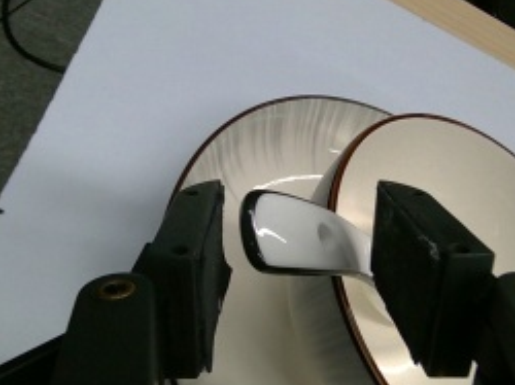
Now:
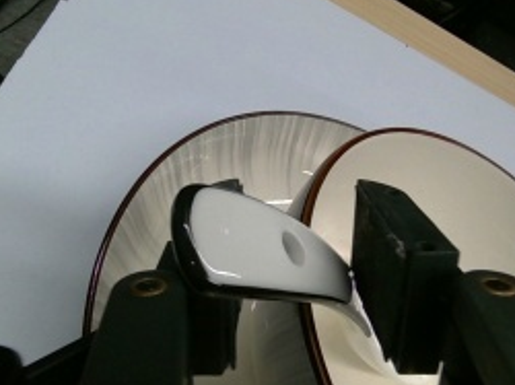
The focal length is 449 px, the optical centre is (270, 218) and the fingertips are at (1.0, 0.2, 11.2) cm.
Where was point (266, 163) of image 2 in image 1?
[294, 143]
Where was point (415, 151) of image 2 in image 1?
[428, 134]
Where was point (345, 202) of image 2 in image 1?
[366, 184]
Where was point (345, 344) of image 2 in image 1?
[367, 303]
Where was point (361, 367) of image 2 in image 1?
[380, 321]
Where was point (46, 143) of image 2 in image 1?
[104, 131]
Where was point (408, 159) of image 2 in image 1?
[422, 141]
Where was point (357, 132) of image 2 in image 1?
[377, 114]
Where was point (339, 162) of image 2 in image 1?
[360, 147]
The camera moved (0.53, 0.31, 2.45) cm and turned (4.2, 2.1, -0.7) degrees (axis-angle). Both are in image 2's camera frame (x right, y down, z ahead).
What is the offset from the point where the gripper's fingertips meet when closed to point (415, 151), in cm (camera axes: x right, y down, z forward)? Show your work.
Same point in image 1: (428, 134)
Lens distortion: small
With the camera's turn undone = (428, 134) rotated by (-4.2, -2.1, 0.7) degrees = (409, 170)
Disparity in y = 170 - 151 = 19 px
Pixels from centre = 170 - 218 = -48 px
Depth = (focal length * move down - pixels from centre * move ahead) / disparity = (449 * 0.31 - (-48) * 2.45) / 19 = (139.19 - (-117.6)) / 19 = 256.79 / 19 = 13.5 cm
Right of the camera = (x - centre x) * depth / focal length = (415 - 270) * 13.5 / 449 = 4.4 cm
Down from the camera = (y - centre y) * depth / focal length = (151 - 218) * 13.5 / 449 = -2.0 cm
From the fingertips = (right, down, depth) - fingertips = (4.4, -2.0, 13.5) - (1.0, 0.2, 11.2) = (3.4, -2.2, 2.3) cm
Is that point where the fingertips would close? no
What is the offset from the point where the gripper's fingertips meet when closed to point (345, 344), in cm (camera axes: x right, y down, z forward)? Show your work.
Same point in image 1: (367, 303)
Lens distortion: small
With the camera's turn undone = (367, 303) rotated by (-4.2, -2.1, 0.7) degrees = (350, 338)
Disparity in y = 338 - 344 = -6 px, too small to triangulate
Estimated depth ≈ 16.4 cm
Right of the camera = (x - centre x) * depth / focal length = (345 - 270) * 16.4 / 449 = 2.7 cm
Down from the camera = (y - centre y) * depth / focal length = (344 - 218) * 16.4 / 449 = 4.6 cm
From the fingertips = (right, down, depth) - fingertips = (2.7, 4.6, 16.4) - (1.0, 0.2, 11.2) = (1.7, 4.4, 5.2) cm
Is that point where the fingertips would close? no
